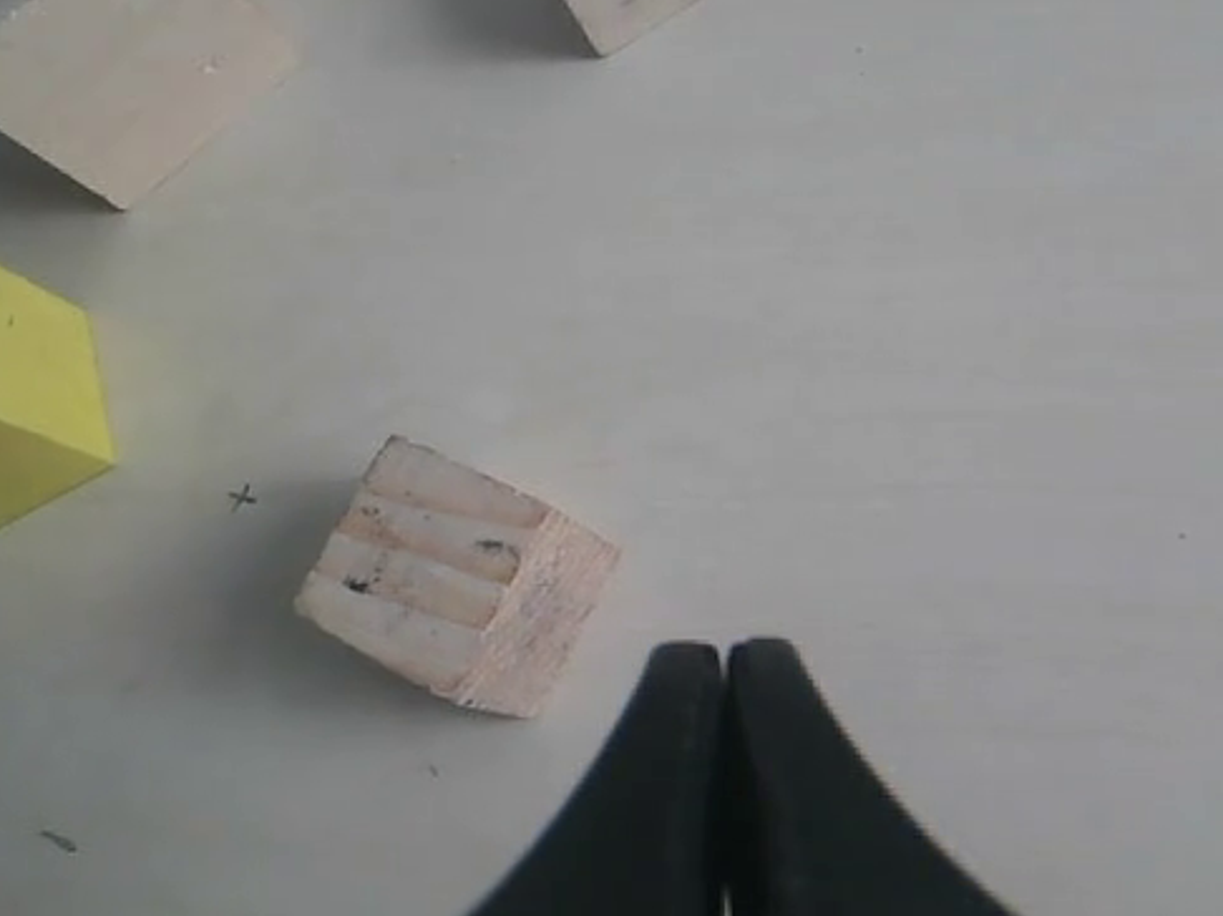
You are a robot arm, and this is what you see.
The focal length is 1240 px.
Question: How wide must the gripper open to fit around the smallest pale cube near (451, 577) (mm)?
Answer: Maybe 67 mm.

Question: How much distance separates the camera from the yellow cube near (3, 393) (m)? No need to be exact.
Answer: Around 0.36 m.

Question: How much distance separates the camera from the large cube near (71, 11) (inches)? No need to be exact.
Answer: 14 in, roughly.

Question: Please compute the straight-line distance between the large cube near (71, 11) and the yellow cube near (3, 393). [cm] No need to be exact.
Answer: The distance is about 11 cm.

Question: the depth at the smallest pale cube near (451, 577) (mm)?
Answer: I'd say 291 mm.

